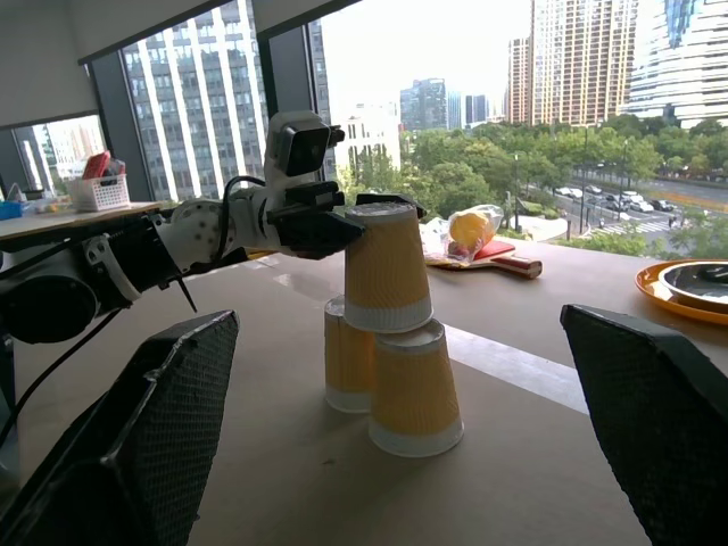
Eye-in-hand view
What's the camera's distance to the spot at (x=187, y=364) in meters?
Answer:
0.075 metres
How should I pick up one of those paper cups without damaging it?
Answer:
Hold it gently around the sides so the thin wall doesn't get crushed.
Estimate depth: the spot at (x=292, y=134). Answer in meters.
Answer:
0.353 metres
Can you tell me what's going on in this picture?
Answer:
A white and black robot arm is handling upside-down paper cups stacked on a table beside large windows overlooking trees and city buildings.
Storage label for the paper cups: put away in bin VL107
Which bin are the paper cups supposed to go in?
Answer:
Bin VL107
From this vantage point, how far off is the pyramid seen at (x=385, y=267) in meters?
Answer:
0.320 metres
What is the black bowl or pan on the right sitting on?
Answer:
An orange plate
